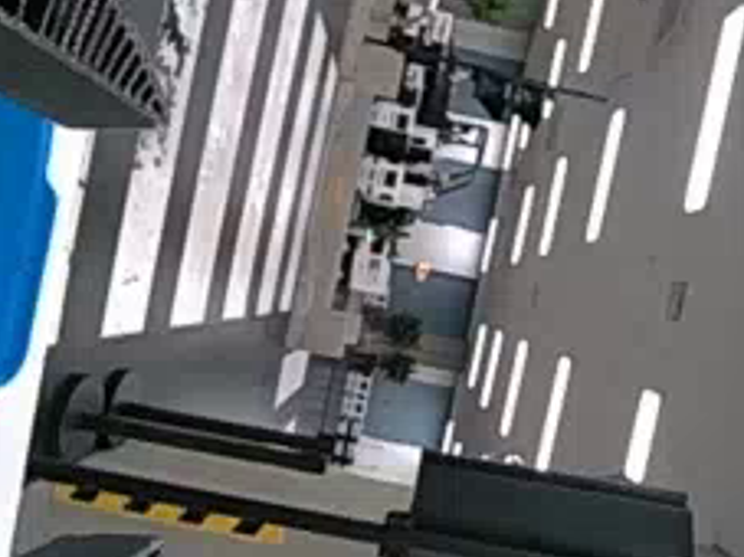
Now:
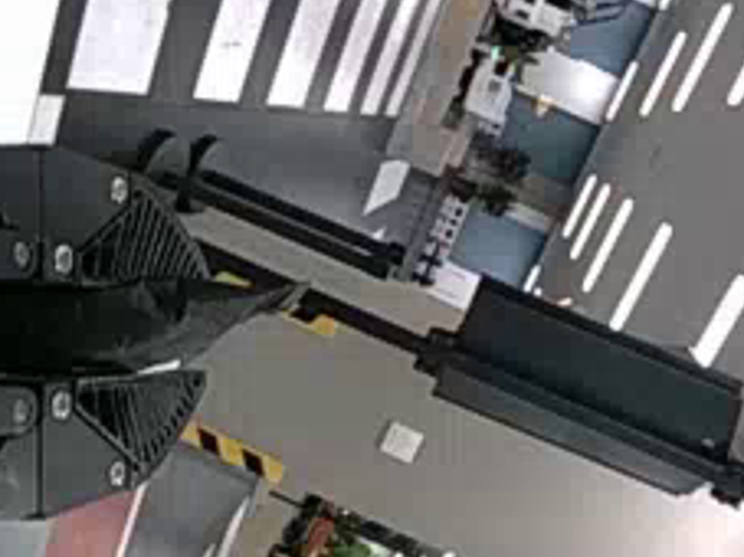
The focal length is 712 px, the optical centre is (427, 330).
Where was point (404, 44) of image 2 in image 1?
[286, 244]
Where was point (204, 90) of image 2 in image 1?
[111, 327]
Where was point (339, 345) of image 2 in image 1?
[291, 551]
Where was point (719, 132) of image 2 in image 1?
[586, 266]
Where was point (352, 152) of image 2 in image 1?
[255, 353]
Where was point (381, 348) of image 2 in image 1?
[337, 545]
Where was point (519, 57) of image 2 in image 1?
[391, 233]
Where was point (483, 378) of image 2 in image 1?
[448, 551]
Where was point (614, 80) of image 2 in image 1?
[480, 237]
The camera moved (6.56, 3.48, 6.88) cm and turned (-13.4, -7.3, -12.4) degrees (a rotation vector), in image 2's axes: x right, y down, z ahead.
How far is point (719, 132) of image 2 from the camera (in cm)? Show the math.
Match in image 1: (586, 266)
Lens distortion: small
Without the rotation = (586, 266) rotated by (13.4, 7.3, 12.4) degrees = (724, 136)
Shift in x = 724 - 719 = 5 px, too small to triangulate
Estimated depth ≈ 588.6 cm
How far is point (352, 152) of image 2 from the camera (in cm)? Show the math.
Match in image 1: (255, 353)
Lens distortion: small
Without the rotation = (255, 353) rotated by (13.4, 7.3, 12.4) degrees = (362, 159)
Shift in x = 362 - 352 = 10 px
Pixels from centre = 362 - 427 = -65 px
Depth = (focal length · move right - pixels from centre · move ahead) / shift = (712 · 6.56 - (-65) · 6.88) / 10 = (4670.72 - (-447.2)) / 10 = 5117.92 / 10 = 511.8 cm
